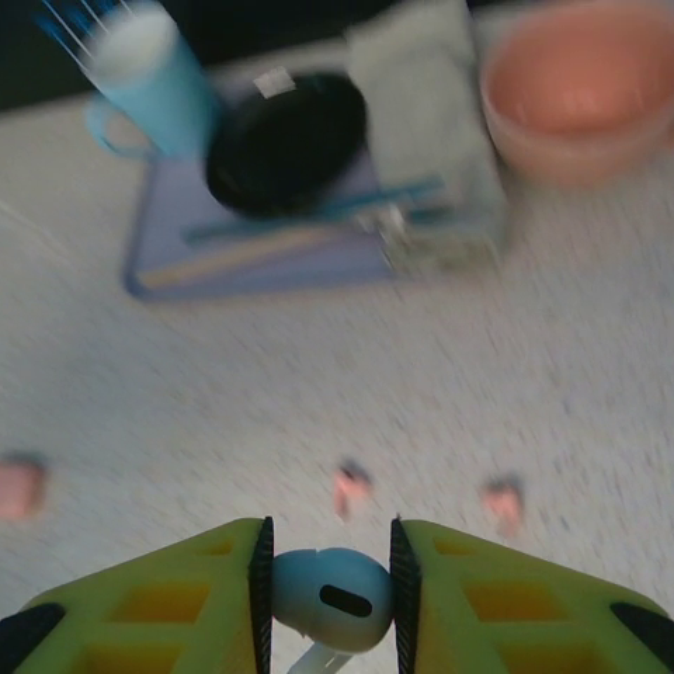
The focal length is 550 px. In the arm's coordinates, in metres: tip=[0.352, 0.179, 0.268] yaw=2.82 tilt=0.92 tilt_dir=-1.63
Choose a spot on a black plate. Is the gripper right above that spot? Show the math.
Black plate: at (281, 148)
Going straight down, the gripper lands at: (333, 546)
Offset right in the image ≈ -0.120 m
Offset up in the image ≈ 0.335 m
Image right, in the arm's axes = (cos(yaw), sin(yaw)) = (cos(2.82), sin(2.82)) = (-0.949, 0.316)
Image up, in the arm's axes = (-sin(yaw), cos(yaw)) = (-0.316, -0.949)
Move = offset right · image right + offset up · image up = -0.120 · (-0.949, 0.316) + 0.335 · (-0.316, -0.949) = (0.008, -0.356) m
Goal = tip + move = (0.352, 0.179) + (0.008, -0.356) = (0.360, -0.177) m
Distance to move = √(0.008² + (-0.356)²) = 0.356 m
Lined up (within 0.02 m)? 0.356 ≥ 0.02, so no
